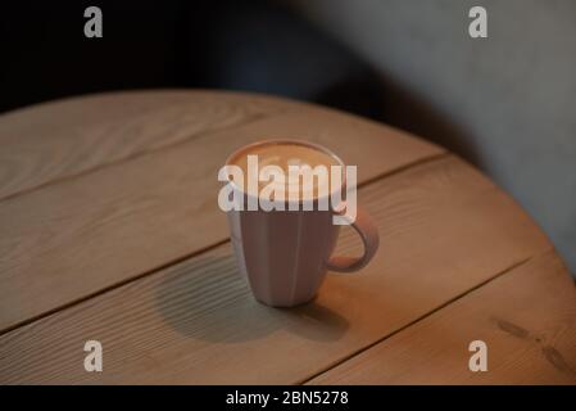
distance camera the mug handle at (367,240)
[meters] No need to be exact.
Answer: 0.75m
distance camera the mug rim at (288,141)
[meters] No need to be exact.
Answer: 0.78m
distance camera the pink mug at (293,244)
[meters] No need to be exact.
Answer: 0.75m
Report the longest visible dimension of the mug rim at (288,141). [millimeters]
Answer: 87mm
